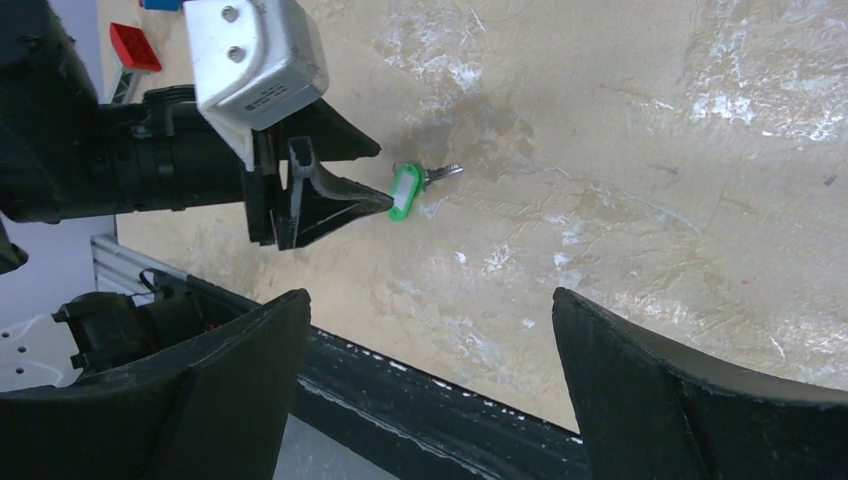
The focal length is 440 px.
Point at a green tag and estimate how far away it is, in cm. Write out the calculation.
Position in the image: (407, 184)
Opposite edges: (399, 220), (412, 164)
Apparent size = sqrt((412 - 399)^2 + (220 - 164)^2) = 57 px
Physical size: about 4.6 cm
Distance from the camera = focal length * physical size / apparent size = 440 * 4.6 / 57 = 35.5 cm
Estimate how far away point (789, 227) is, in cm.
22.9
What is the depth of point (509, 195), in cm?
31.0
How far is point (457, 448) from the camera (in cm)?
36.6
